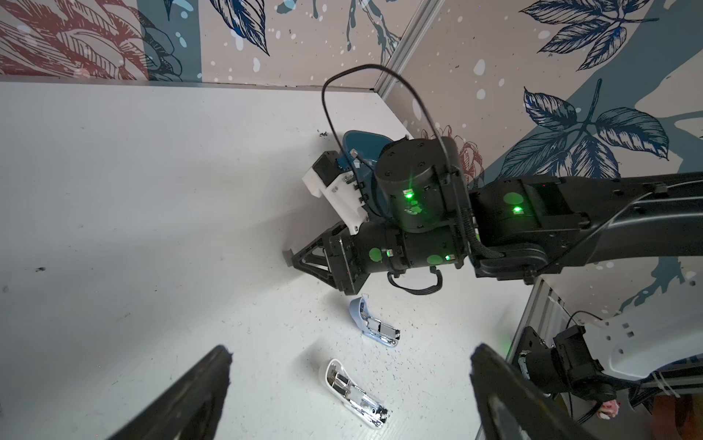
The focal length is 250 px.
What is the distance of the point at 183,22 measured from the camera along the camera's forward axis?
0.417 meters

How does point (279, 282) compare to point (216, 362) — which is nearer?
point (216, 362)

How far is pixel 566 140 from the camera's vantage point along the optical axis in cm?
56.1

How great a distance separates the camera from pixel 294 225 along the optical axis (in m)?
0.402

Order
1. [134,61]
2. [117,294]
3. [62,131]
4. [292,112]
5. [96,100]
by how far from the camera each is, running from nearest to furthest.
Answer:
[117,294] < [62,131] < [96,100] < [134,61] < [292,112]

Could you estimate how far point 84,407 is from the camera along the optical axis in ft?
0.686

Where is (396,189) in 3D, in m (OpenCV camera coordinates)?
(0.038, -0.019, 0.200)

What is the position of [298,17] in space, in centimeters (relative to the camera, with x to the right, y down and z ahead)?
(-11.0, -39.3, 52.9)

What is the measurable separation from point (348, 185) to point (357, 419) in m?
0.264

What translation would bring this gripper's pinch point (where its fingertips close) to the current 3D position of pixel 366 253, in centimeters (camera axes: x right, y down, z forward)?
(1.9, -1.1, 17.8)

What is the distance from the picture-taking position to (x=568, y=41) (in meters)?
0.515

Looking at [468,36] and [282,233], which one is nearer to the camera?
[282,233]

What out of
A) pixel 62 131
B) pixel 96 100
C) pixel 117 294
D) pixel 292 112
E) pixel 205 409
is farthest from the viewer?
pixel 292 112

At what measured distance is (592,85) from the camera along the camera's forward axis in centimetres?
50.7

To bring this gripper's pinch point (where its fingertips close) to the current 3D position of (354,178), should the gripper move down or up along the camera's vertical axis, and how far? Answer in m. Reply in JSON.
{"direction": "up", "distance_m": 0.090}

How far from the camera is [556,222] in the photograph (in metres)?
0.192

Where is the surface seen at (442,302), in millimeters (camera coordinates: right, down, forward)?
(173, 154, 465)

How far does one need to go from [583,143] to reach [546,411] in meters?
0.694

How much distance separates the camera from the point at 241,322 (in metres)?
0.296

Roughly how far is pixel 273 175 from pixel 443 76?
0.582 metres

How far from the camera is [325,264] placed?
1.056ft

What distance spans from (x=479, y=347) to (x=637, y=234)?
0.615ft

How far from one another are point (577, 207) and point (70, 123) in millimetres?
571

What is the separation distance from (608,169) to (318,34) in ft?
2.304

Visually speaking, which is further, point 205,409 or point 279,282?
point 279,282

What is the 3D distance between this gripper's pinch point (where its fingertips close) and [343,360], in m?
0.268

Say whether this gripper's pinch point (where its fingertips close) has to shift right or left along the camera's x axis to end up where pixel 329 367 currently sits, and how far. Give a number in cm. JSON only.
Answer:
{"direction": "left", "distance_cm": 2.3}
